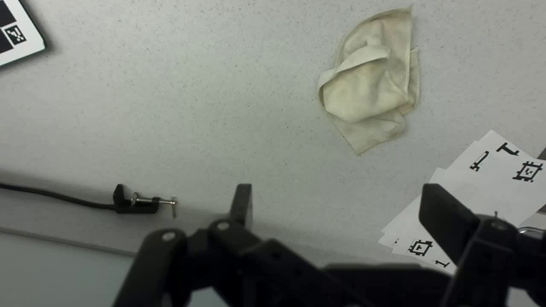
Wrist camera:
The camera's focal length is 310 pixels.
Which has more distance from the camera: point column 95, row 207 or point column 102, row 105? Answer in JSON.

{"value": "point column 95, row 207"}

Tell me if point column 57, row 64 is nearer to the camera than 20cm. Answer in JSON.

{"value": false}

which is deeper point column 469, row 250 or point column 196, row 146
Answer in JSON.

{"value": "point column 196, row 146"}

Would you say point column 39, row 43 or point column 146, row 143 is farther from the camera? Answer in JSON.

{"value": "point column 146, row 143"}

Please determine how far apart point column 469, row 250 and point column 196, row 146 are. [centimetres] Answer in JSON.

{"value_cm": 51.9}

